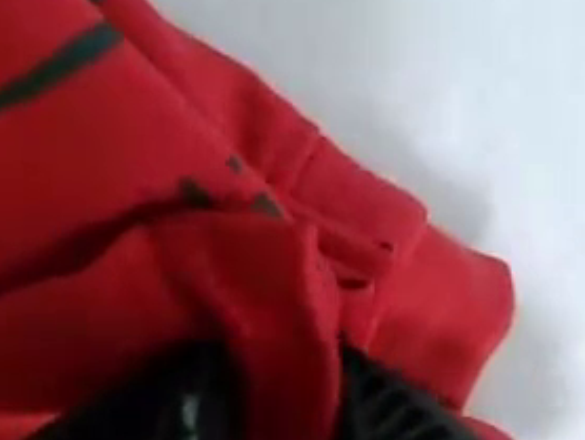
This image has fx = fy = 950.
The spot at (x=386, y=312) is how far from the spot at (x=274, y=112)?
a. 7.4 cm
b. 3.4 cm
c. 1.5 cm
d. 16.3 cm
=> b.
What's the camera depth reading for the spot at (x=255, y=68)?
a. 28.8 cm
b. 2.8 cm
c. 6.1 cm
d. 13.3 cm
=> d.
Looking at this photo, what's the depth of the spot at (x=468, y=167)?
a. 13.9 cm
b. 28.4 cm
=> a.
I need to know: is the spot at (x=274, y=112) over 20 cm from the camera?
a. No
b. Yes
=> a.
